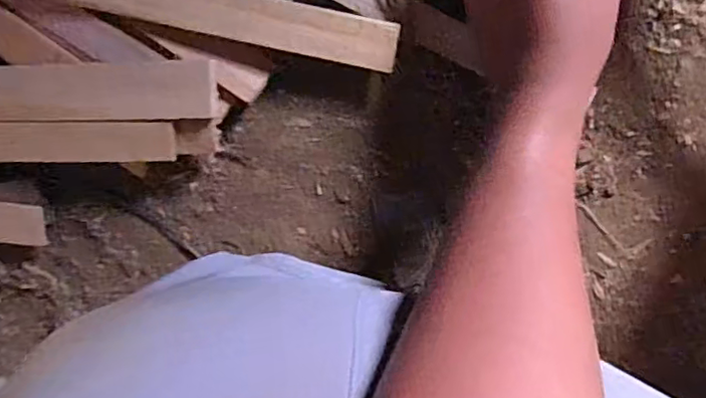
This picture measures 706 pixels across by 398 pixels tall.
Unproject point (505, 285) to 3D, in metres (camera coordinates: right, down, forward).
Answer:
(0.067, 0.037, 0.264)

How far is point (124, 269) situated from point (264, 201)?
0.419 ft

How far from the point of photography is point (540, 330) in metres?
0.26

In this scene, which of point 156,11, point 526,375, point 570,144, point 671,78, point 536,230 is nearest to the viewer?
point 526,375

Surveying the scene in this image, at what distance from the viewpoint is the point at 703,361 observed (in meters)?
0.42

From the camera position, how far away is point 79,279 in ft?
1.68

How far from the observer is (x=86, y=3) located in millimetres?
438

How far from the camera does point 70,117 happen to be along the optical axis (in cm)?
46.7

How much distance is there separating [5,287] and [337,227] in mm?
280

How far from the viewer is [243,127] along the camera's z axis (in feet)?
1.47

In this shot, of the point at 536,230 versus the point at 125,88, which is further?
the point at 125,88

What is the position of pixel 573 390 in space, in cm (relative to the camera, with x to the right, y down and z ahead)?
(9.1, 7.8, 25.2)

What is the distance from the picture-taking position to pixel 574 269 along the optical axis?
286 mm

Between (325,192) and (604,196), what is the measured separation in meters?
0.20

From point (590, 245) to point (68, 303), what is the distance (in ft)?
1.34

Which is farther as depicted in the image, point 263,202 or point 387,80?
point 263,202

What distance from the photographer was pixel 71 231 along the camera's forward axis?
497 millimetres

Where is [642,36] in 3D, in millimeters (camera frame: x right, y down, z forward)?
(194, -108, 384)

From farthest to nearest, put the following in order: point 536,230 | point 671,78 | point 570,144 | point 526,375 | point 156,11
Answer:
point 156,11
point 671,78
point 570,144
point 536,230
point 526,375

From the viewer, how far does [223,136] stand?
450 millimetres

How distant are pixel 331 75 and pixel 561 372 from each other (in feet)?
0.83

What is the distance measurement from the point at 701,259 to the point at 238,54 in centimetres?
35.2

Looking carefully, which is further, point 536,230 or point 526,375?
point 536,230
